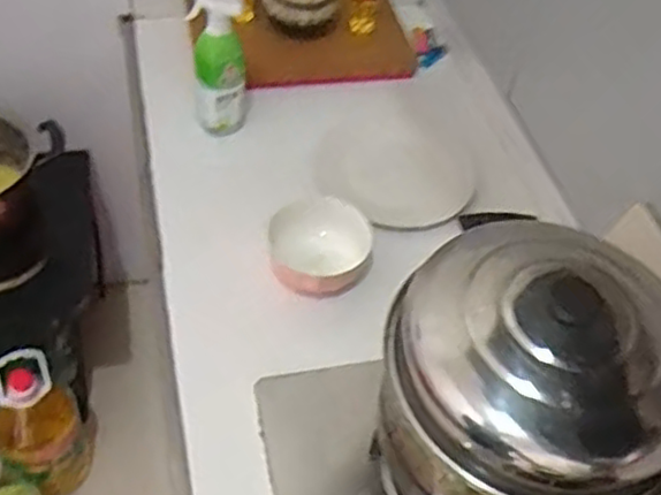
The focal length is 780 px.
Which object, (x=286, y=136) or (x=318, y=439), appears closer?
(x=318, y=439)

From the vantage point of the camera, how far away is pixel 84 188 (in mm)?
1251

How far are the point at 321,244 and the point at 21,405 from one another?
25.85 inches

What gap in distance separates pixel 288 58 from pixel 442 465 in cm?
82.5

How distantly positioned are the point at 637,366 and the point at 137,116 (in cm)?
90.7

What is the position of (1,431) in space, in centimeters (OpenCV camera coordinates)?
(-58.8, 32.7, 138.4)

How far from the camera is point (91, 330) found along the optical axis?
1677 millimetres

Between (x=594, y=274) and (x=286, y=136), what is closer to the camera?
(x=594, y=274)

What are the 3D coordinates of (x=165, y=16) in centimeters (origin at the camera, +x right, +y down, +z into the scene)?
(-29.6, -41.4, 136.5)

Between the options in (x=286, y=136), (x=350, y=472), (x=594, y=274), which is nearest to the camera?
(x=594, y=274)

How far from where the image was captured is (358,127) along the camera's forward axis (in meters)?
1.219

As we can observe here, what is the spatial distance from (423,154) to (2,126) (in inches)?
26.31

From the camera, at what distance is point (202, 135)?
3.825 feet

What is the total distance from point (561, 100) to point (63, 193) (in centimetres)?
77.7

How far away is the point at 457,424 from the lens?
68.3 centimetres

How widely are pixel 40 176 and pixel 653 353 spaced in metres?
0.925

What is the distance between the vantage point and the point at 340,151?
1.192 meters

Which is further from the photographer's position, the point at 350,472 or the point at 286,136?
the point at 286,136

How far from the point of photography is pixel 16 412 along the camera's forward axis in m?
1.373

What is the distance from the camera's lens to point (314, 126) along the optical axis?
1.222 metres

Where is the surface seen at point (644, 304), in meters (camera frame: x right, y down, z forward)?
(0.265, 0.047, 0.663)

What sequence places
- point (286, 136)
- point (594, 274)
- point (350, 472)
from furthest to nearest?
point (286, 136) → point (350, 472) → point (594, 274)

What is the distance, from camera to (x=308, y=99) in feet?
4.140
